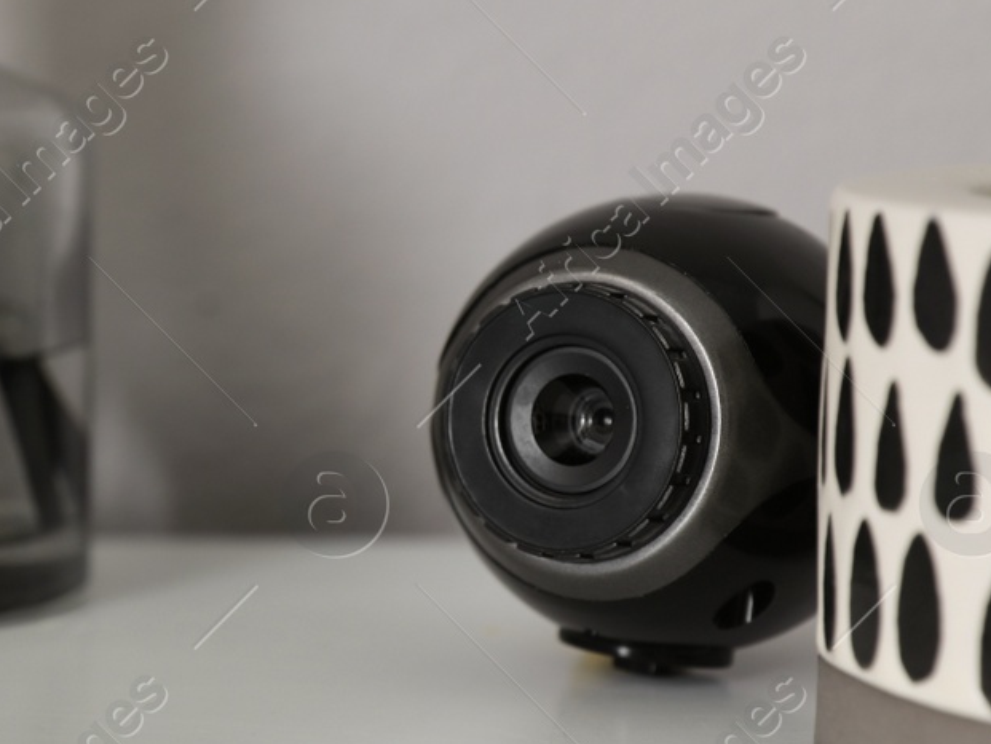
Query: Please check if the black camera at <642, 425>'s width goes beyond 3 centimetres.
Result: Yes
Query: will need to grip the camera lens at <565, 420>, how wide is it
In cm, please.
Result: A gripper closing on the camera lens at <565, 420> needs an opening of about 1.8 centimetres.
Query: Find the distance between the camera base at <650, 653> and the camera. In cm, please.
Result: As far as I can tell, the camera base at <650, 653> is 42.0 centimetres from the camera.
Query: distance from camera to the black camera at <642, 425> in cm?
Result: In this image, the depth of the black camera at <642, 425> is roughly 40.2 centimetres.
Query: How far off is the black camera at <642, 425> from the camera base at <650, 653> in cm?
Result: distance from the camera base at <650, 653> to the black camera at <642, 425> is roughly 3.4 centimetres
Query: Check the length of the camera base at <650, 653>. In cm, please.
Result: From one end to the other, the camera base at <650, 653> is roughly 2.1 centimetres.
